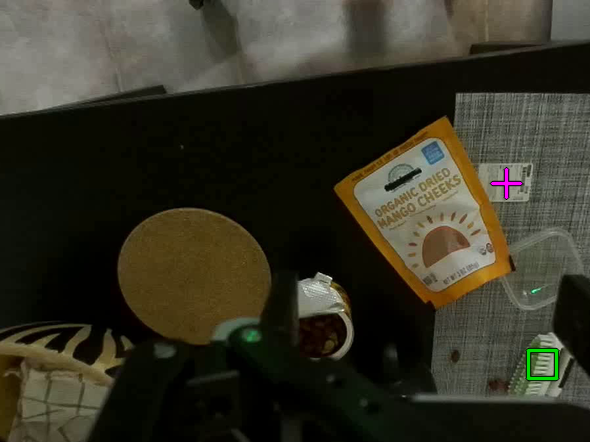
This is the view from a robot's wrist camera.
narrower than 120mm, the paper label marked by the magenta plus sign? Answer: yes
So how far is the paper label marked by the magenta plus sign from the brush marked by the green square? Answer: 236mm
